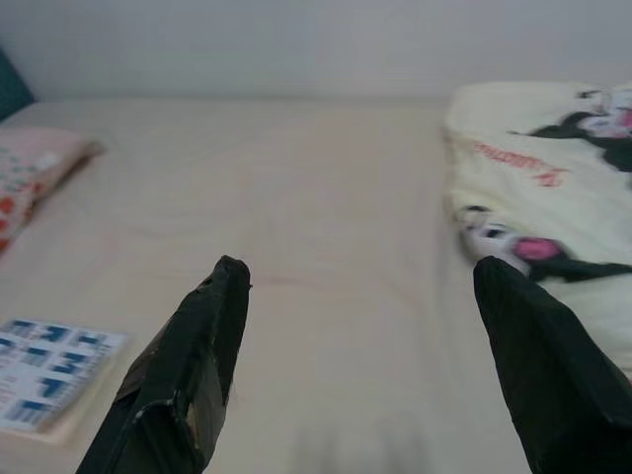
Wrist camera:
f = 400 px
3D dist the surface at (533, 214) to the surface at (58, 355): 650 mm
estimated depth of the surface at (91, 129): 965 mm
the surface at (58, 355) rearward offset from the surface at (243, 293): 416 mm
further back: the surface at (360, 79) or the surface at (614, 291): the surface at (360, 79)
